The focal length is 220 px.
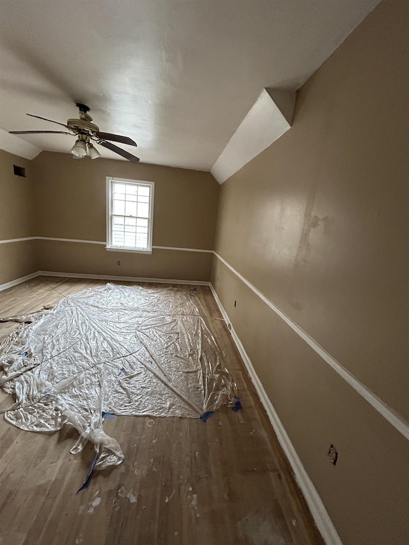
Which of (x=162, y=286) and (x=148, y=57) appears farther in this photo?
(x=162, y=286)

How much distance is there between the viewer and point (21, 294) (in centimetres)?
381

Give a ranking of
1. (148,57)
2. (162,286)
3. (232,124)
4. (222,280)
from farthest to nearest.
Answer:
1. (162,286)
2. (222,280)
3. (232,124)
4. (148,57)

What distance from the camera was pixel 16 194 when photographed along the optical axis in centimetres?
409

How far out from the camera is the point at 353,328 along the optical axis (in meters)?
1.06

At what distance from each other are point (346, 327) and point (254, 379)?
131cm

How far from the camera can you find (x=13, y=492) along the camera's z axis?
1.15 meters

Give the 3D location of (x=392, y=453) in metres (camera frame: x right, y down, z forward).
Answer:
(0.70, 0.68, 0.83)

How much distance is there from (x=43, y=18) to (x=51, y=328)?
278cm

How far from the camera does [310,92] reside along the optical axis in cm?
156

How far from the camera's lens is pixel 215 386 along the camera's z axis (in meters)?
2.05

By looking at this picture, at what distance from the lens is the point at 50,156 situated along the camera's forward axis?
4.42 metres

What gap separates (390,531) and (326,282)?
101 cm

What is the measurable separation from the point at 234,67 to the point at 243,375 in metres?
2.64

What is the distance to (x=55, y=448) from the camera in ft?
4.62

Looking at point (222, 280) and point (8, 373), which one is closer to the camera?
point (8, 373)

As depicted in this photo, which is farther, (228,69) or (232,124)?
(232,124)

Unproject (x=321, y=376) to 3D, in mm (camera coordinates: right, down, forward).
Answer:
(659, 585, 1244)

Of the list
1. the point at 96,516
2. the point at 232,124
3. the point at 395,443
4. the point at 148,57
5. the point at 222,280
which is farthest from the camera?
the point at 222,280

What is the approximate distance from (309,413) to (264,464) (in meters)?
0.48

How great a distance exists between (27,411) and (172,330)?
163 cm

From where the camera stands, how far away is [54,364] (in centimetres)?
211

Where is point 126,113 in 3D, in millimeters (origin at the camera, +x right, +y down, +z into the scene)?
(-865, -1772, 2467)
